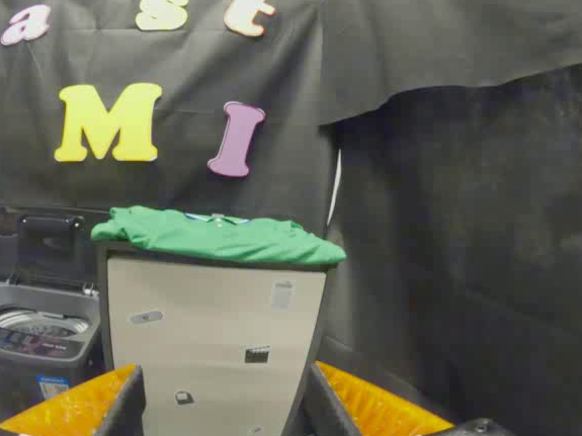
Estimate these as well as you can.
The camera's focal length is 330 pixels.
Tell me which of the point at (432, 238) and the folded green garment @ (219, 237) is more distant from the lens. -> Looks like the point at (432, 238).
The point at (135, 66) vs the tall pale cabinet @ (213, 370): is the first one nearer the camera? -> No.
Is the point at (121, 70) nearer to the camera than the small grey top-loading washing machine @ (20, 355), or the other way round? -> Should be the small grey top-loading washing machine @ (20, 355).
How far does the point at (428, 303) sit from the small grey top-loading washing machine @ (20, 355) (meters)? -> Roughly 0.851 m.
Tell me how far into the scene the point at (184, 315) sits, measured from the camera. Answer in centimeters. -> Close to 46.3 cm.
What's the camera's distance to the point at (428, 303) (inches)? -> Its depth is about 26.8 in.
